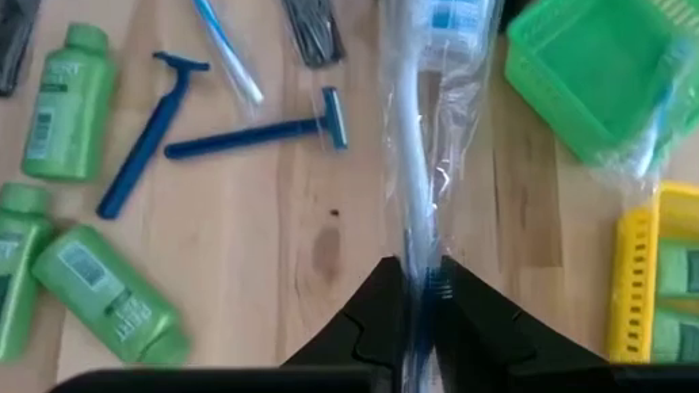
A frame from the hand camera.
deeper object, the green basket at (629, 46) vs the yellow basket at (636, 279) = green basket
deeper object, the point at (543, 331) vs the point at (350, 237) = point at (350, 237)
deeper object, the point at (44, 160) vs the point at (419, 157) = point at (44, 160)
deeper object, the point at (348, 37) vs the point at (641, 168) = point at (348, 37)
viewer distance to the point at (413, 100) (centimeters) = 9.8
